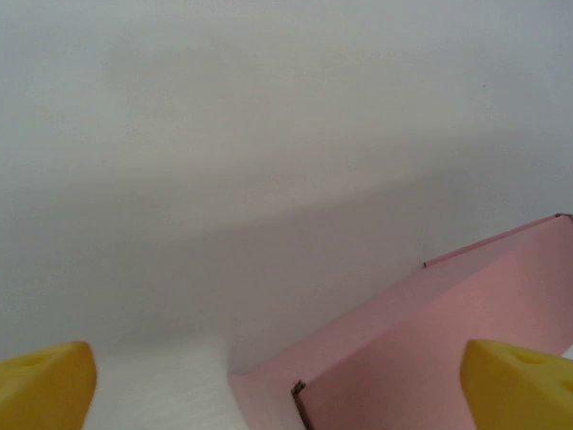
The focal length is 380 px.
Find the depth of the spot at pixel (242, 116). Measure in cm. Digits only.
25.2

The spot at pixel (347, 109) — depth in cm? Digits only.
28.4

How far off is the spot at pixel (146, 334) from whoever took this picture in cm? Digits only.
19.0

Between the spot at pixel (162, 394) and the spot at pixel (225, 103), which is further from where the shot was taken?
spot at pixel (225, 103)

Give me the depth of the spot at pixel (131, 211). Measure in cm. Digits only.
20.8

